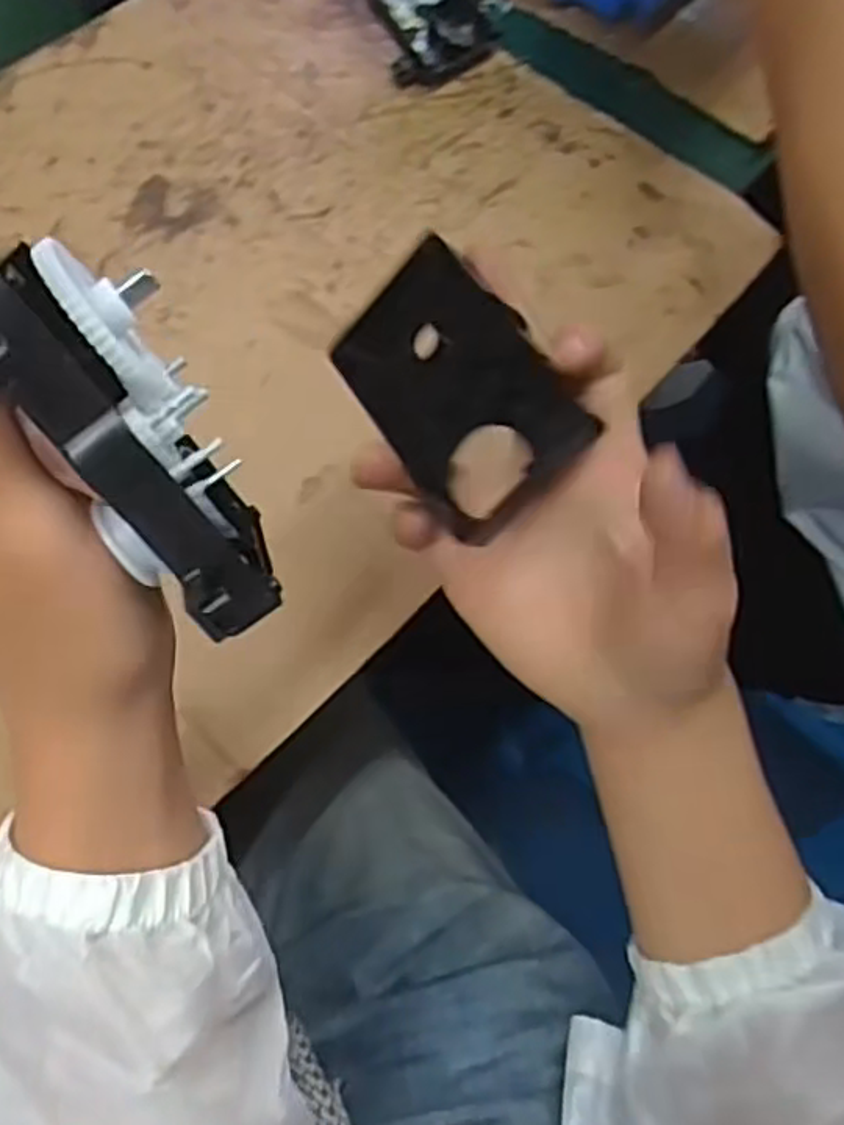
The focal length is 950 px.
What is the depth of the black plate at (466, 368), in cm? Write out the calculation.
Endpoints: (379, 291), (543, 494)
Real size ≈ 9.4 cm
Size in pixels = sqrt((543 - 379)^2 + (494 - 291)^2) = 261 px
Distance = focal length * real size / size in pixels = 950 * 9.4 / 261 = 34.2 cm
